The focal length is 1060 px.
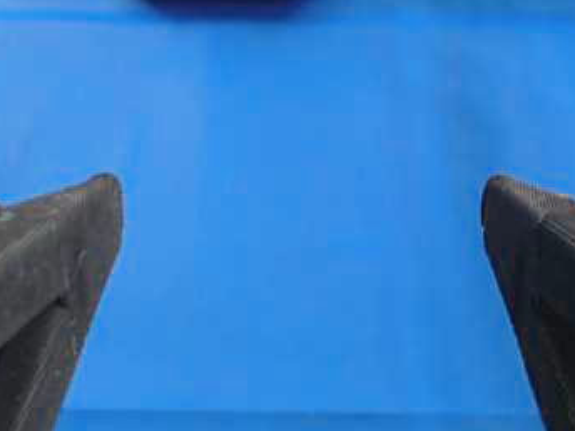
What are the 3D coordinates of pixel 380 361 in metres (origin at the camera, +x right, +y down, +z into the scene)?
(0.039, 0.062, 0.452)

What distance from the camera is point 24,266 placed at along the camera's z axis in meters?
0.125

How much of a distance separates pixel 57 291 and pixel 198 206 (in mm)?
367

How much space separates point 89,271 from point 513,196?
0.061m

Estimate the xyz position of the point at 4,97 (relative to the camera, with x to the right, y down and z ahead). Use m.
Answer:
(-0.147, -0.061, 0.550)

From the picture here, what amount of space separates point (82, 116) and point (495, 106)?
0.217 metres

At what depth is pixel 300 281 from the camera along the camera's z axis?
0.480 meters

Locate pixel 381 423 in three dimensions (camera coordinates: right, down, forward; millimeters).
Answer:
(38, 83, 432)

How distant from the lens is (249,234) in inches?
19.53

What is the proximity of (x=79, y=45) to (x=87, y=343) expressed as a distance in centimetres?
19.8

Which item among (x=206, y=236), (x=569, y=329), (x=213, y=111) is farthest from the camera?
(x=213, y=111)

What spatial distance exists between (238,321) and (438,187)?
5.03 inches

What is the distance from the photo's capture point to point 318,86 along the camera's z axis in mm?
569

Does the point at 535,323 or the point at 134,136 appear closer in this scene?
the point at 535,323

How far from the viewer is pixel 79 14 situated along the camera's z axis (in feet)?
1.958

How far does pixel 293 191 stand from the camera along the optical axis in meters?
0.516

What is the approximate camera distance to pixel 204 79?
56.7 centimetres

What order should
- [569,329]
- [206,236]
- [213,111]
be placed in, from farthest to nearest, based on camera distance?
[213,111] → [206,236] → [569,329]

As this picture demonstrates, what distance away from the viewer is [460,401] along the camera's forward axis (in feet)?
1.447

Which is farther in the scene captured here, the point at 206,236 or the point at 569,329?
the point at 206,236

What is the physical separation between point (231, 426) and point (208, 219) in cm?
11.1

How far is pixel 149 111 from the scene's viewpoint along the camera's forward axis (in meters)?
0.548

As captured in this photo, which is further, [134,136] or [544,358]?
[134,136]
